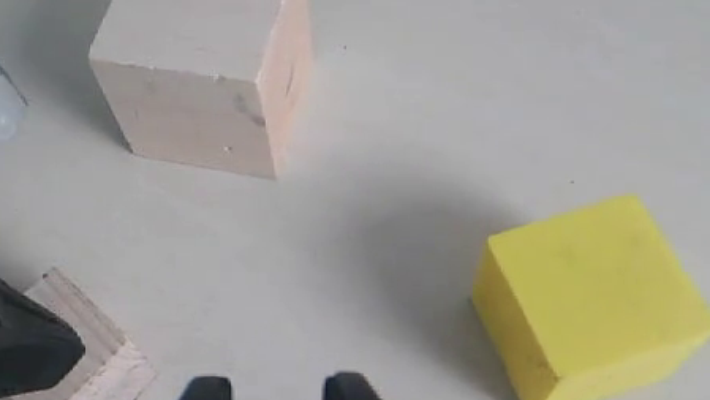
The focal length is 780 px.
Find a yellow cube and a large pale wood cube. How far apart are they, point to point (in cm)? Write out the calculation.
Yellow cube: pixel (592, 310), depth ≈ 28.4 cm
Large pale wood cube: pixel (201, 49), depth ≈ 34.0 cm
Gap across the image ≈ 18.1 cm
Depth gap = 34.0 - 28.4 = 5.6 cm
Straight-line distance = √(gap across the image² + depth gap²) = √(18.1² + 5.6²) = 18.9 cm
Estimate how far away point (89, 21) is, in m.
0.470
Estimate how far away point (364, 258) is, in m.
0.374
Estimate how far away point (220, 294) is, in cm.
37.4
